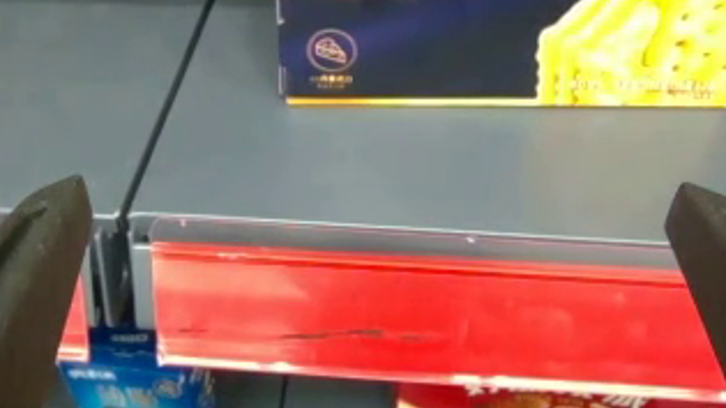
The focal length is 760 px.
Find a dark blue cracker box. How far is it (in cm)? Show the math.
Location: (146, 402)
Edges: (70, 386), (212, 402)
Size in the image = √((212 - 70)² + (402 - 386)²) = 143 px
Real size ≈ 10.4 cm
Distance from the camera = focal length × real size / size in the image = 760 × 10.4 / 143 = 55.3 cm
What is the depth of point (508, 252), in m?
0.221
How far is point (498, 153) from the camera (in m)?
0.247
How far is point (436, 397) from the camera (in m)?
0.590
